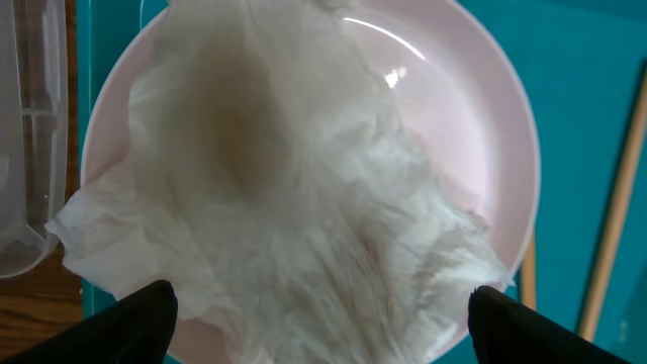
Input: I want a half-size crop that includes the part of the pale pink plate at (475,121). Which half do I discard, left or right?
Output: left
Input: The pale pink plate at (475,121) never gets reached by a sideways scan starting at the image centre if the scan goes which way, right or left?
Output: left
